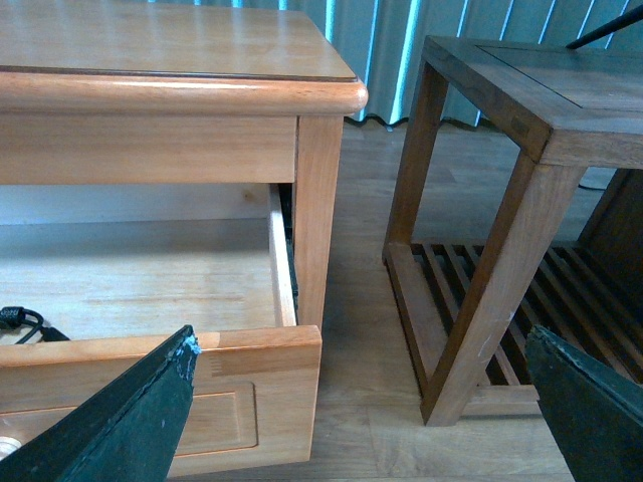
Prompt: the camera and the spot at 158,383 less than 10 centimeters apart? Reply YES or NO.
Response: YES.

Prompt: i need the depth for the dark wooden side table at 522,90
Measure in centimetres. Answer in a sentence.
Response: Relative to the camera, the dark wooden side table at 522,90 sits at a depth of 41.7 centimeters.

Prompt: Less than 40 centimeters from the camera: is that where the spot at 370,241 is? Reply YES or NO.
Response: NO.

